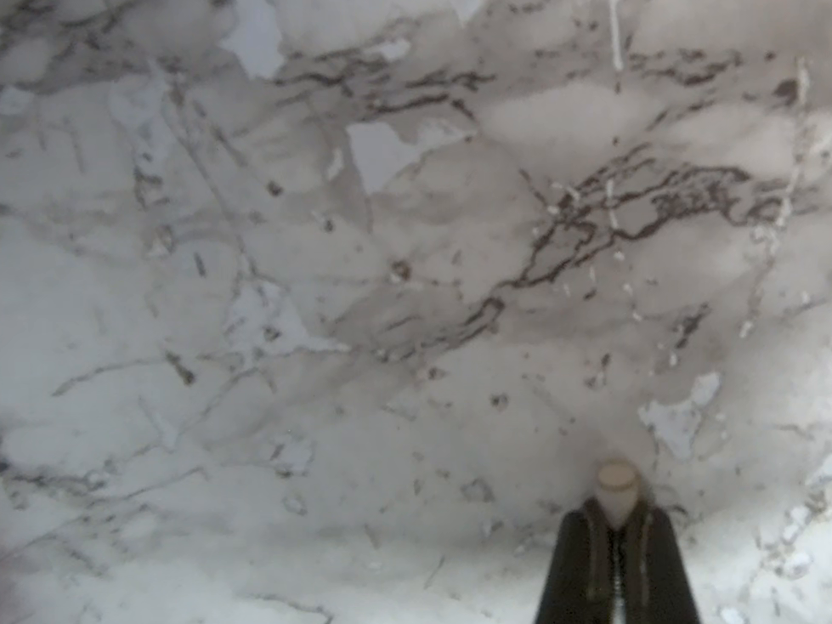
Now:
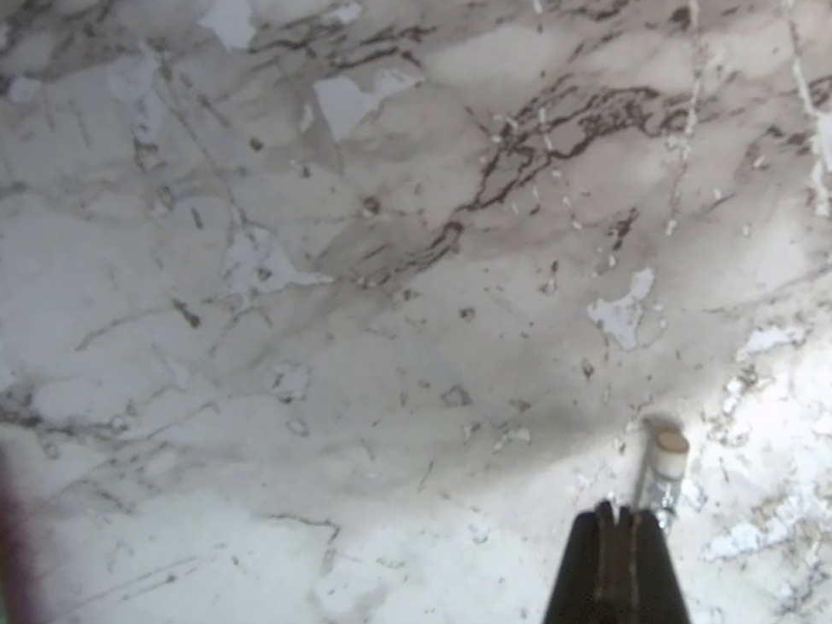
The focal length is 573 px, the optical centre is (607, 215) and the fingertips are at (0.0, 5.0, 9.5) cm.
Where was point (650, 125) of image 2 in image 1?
[735, 211]
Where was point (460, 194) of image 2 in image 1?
[504, 267]
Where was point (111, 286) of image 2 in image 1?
[98, 329]
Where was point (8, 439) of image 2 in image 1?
out of view
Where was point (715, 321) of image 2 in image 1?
[785, 439]
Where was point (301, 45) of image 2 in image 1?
[336, 81]
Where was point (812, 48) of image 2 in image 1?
out of view
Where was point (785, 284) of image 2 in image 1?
out of view
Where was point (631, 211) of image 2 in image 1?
[701, 306]
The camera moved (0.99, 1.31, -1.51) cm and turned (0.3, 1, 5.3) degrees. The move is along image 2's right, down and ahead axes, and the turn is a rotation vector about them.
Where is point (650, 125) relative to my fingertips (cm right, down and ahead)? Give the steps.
Same point in image 1: (735, 211)
Lens distortion: small
Without the rotation = (735, 211) rotated by (-0.3, -1, -5.3) degrees = (724, 203)
Shift in y = 203 - 125 = 78 px
Pixels from centre = 203 - 215 = -12 px
Depth = (focal length * move down - pixels from centre * move ahead) / shift = (573 * 1.31 - (-12) * (-1.51)) / 78 = (750.63 - 18.12) / 78 = 732.51 / 78 = 9.4 cm
Right of the camera = (x - centre x) * depth / focal length = (650 - 607) * 9.4 / 573 = 0.7 cm
Down from the camera = (y - centre y) * depth / focal length = (125 - 215) * 9.4 / 573 = -1.5 cm
From the fingertips = (right, down, depth) - fingertips = (0.7, -1.5, 9.4) - (0.0, 5.0, 9.5) = (0.7, -6.5, -0.1) cm
Between the fingers? no
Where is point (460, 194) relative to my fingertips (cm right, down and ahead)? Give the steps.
Same point in image 1: (504, 267)
Lens distortion: small
Without the rotation = (504, 267) rotated by (-0.3, -1, -5.3) degrees = (499, 280)
Shift in y = 280 - 194 = 86 px
Pixels from centre = 280 - 215 = 65 px
Depth = (focal length * move down - pixels from centre * move ahead) / shift = (573 * 1.31 - 65 * (-1.51)) / 86 = (750.63 - (-98.15)) / 86 = 848.78 / 86 = 9.9 cm
Right of the camera = (x - centre x) * depth / focal length = (460 - 607) * 9.9 / 573 = -2.5 cm
Down from the camera = (y - centre y) * depth / focal length = (194 - 215) * 9.9 / 573 = -0.4 cm
From the fingertips = (right, down, depth) - fingertips = (-2.5, -0.4, 9.9) - (0.0, 5.0, 9.5) = (-2.5, -5.4, 0.4) cm
Between the fingers? no
